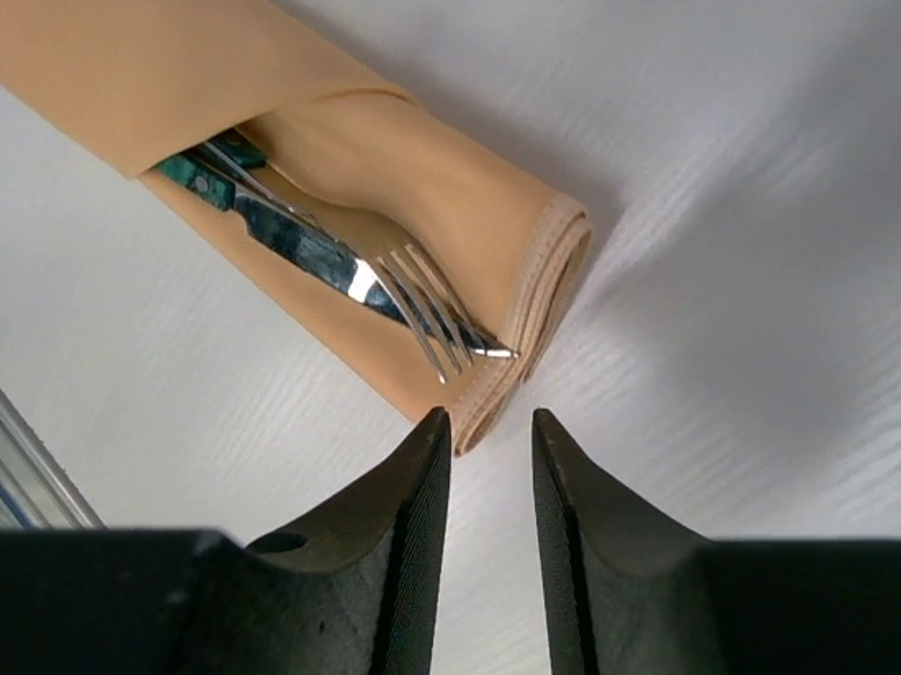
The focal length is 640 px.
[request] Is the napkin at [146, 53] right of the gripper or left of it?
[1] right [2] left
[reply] [2] left
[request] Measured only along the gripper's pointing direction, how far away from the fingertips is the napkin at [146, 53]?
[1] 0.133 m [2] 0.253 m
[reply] [1] 0.133 m
